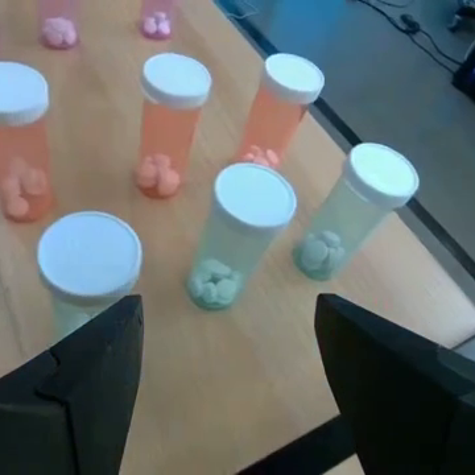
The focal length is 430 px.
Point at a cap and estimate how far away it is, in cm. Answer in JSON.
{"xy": [294, 78], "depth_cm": 17.9}
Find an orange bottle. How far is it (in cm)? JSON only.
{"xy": [4, 86], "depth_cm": 14.0}
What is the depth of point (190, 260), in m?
0.189
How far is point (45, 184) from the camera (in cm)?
17.6
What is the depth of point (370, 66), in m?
2.313
